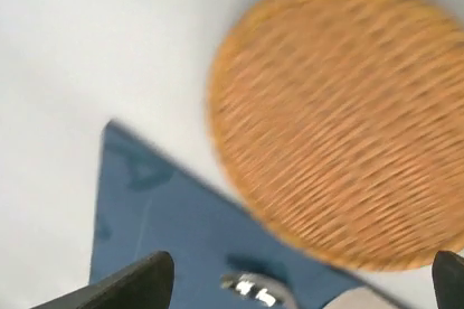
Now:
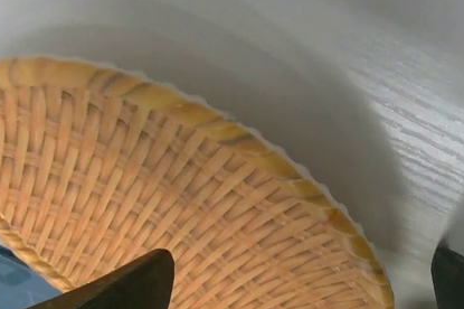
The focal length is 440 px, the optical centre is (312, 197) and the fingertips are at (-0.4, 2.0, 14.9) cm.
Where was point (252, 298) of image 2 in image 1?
[387, 192]
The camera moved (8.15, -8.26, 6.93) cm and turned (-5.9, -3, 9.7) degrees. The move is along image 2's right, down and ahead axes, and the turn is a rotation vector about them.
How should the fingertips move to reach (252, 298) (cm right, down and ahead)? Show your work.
In image 1: (387, 192)
Lens distortion: small
Corrected for the turn = (387, 192) rotated by (5.9, 3, -9.7) degrees = (406, 132)
Shift in y = 132 - 298 = -166 px
Pixels from centre = 132 - 197 = -65 px
Depth = (focal length × move down - pixels from centre × move ahead) / shift = (440 × (-8.26) - (-65) × 6.93) / (-166) = (-3634.4 - (-450.45)) / (-166) = -3183.95 / (-166) = 19.2 cm
Right of the camera = (x - centre x) × depth / focal length = (252 - 312) × 19.2 / 440 = -2.6 cm
Down from the camera = (y - centre y) × depth / focal length = (298 - 197) × 19.2 / 440 = 4.4 cm
From the fingertips = (right, down, depth) - fingertips = (-2.6, 4.4, 19.2) - (-0.4, 2.0, 14.9) = (-2.2, 2.4, 4.3) cm
Between the fingers? no
